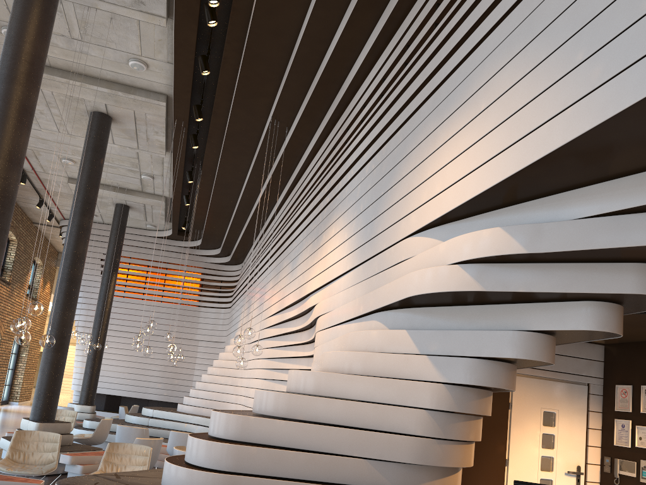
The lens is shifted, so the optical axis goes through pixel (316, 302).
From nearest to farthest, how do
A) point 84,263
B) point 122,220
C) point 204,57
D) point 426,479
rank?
point 426,479 < point 204,57 < point 84,263 < point 122,220

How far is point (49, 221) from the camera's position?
16661 mm

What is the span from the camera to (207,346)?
17.2m

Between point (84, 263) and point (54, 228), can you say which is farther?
point (54, 228)

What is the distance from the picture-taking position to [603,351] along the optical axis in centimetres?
598

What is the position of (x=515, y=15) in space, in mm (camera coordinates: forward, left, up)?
(3163, -1129, 1632)

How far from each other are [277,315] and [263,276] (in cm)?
226

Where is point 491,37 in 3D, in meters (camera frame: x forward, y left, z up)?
(3.39, -1.07, 1.62)

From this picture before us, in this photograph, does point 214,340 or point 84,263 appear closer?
point 84,263

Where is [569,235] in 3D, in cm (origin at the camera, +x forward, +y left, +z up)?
(294, -134, 35)

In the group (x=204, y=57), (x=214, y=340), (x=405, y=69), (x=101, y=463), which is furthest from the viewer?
(x=214, y=340)

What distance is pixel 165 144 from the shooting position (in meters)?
10.8

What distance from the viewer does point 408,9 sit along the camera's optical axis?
5165 mm

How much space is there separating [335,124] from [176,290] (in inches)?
443

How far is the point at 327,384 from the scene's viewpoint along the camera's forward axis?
3.96 meters

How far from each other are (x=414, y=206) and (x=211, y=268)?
47.1 feet

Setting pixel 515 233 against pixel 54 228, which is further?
pixel 54 228

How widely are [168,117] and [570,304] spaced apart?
846 centimetres

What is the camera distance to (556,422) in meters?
5.73

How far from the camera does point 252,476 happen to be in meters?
3.54

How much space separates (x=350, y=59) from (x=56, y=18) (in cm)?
415

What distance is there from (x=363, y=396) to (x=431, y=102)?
2.23 metres

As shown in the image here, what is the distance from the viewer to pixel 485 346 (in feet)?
11.5
